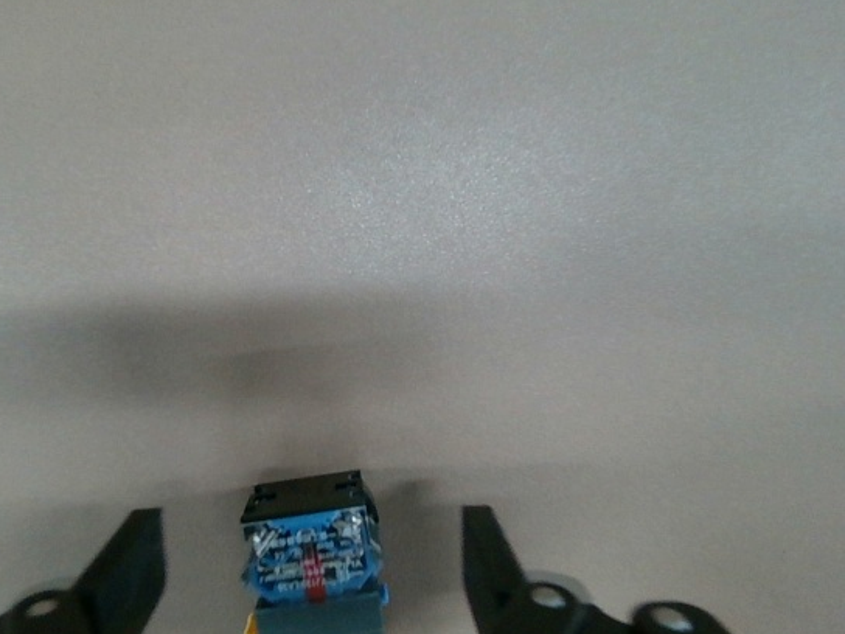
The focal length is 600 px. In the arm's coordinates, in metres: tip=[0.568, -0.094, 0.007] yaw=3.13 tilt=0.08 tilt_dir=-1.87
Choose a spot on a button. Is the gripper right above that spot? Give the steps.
Button: at (309, 569)
Spot straight below the gripper: (312, 525)
Error right in the picture ~ 0.000 m
Error up in the picture ~ -0.004 m
Picture right, in the arm's axes = (cos(yaw), sin(yaw)) = (cos(3.13), sin(3.13)) = (-1.000, 0.012)
Picture up, in the arm's axes = (-sin(yaw), cos(yaw)) = (-0.012, -1.000)
Move = error right * picture right + error up * picture up = 0.000 * (-1.000, 0.012) + (-0.004) * (-0.012, -1.000) = (0.000, 0.004) m
New position = tip + move = (0.568, -0.094) + (0.000, 0.004) = (0.568, -0.090) m
Length of the move = sqrt(0.000**2 + 0.004**2) = 0.004 m
Lined up (within 0.02 m)? 0.004 < 0.02, so yes
